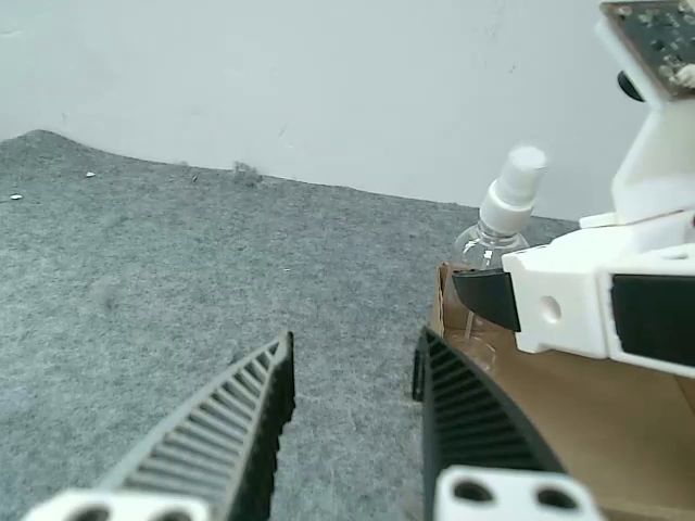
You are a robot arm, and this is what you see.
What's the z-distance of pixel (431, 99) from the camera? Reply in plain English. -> Looking through the camera, pixel (431, 99) is about 46.8 cm away.
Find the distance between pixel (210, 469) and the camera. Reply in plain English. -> In camera coordinates, pixel (210, 469) has a depth of 8.9 cm.
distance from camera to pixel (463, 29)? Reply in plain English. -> From the viewpoint of this photo, pixel (463, 29) is 42.1 cm away.
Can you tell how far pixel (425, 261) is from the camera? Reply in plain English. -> The depth of pixel (425, 261) is 42.6 cm.
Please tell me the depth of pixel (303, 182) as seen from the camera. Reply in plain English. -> The photo places pixel (303, 182) at a depth of 52.1 cm.
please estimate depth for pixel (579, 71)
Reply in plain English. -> Relative to the camera, pixel (579, 71) sits at a depth of 41.9 cm.
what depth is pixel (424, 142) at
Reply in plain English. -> From the viewpoint of this photo, pixel (424, 142) is 50.0 cm away.
